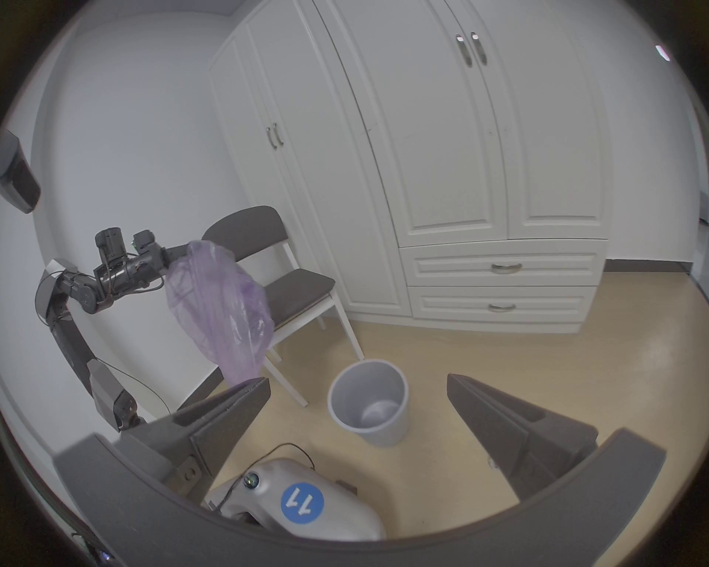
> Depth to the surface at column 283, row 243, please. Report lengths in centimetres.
Approx. 91 cm
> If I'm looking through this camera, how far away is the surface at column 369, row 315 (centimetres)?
Approx. 105 cm
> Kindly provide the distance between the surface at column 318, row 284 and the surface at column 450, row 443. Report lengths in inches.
Approx. 28 in
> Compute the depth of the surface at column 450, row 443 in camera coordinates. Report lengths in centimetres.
Approx. 45 cm
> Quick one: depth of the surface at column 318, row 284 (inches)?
Approx. 27 in
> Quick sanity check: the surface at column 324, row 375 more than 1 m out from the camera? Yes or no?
No
